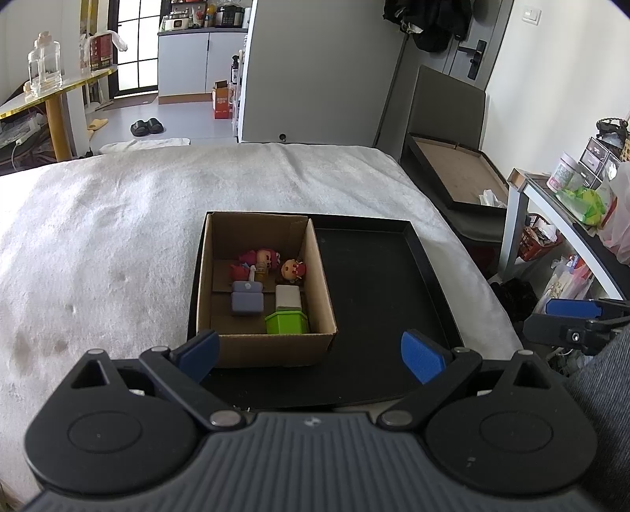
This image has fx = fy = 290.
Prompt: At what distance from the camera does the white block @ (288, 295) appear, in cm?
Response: 38.8 centimeters.

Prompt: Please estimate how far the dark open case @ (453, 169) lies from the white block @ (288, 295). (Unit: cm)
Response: 74.6 centimeters.

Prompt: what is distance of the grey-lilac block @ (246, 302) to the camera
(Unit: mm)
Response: 354 millimeters.

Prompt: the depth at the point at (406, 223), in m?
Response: 0.547 meters.

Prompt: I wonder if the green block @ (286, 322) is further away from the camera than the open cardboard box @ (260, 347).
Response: Yes.

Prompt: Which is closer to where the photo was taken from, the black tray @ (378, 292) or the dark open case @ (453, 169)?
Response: The black tray.

